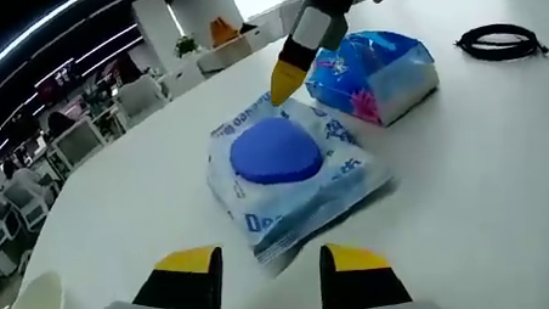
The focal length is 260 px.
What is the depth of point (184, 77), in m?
3.17
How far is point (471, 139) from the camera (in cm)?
15.9
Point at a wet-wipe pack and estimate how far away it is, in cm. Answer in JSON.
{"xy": [277, 214], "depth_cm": 16.3}
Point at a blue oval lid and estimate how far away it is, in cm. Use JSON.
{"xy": [275, 152], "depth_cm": 23.6}
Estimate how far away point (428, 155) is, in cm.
17.2
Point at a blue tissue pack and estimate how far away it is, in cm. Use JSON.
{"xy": [380, 73], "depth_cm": 21.8}
